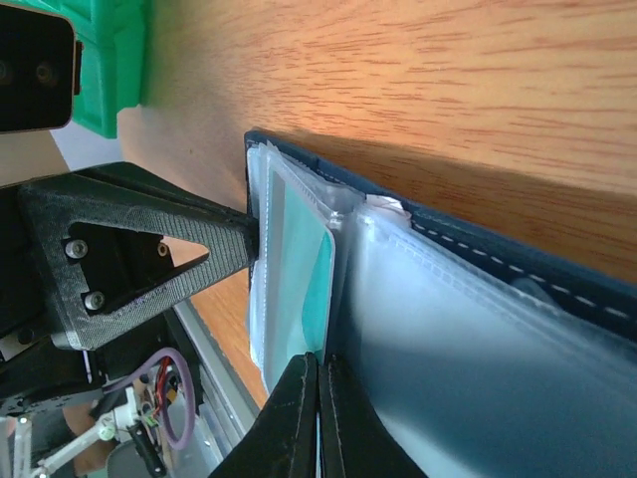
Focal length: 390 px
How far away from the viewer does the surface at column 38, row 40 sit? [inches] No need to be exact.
around 6 inches
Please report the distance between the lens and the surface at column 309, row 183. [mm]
around 103 millimetres
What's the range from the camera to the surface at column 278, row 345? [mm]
around 146 millimetres
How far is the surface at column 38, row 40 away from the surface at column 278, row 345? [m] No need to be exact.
around 0.14 metres
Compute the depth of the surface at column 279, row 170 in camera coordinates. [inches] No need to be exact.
around 5 inches
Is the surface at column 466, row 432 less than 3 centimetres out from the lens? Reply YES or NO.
NO
